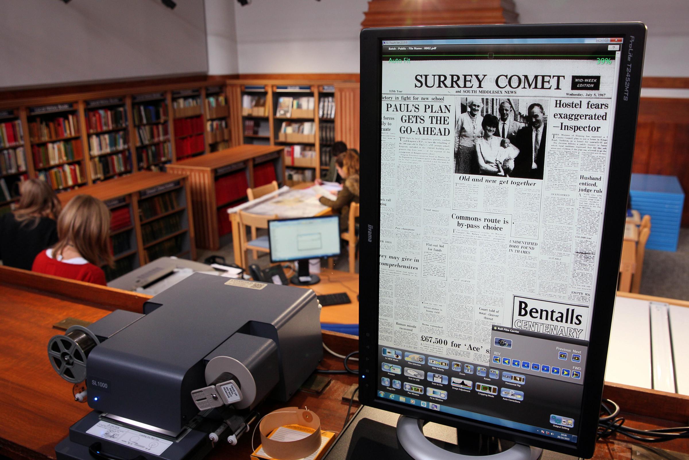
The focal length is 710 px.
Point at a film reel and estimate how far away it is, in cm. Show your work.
Pixel: (71, 352)
Edges: (63, 378), (80, 326)
Apparent size = √((80 − 63)² + (378 − 326)²) = 55 px
Real size ≈ 10.1 cm
Depth = focal length × real size ÷ apparent size = 710 × 10.1 ÷ 55 = 130.4 cm
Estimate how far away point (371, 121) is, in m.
1.077
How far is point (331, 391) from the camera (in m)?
1.444
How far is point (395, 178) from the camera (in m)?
1.081
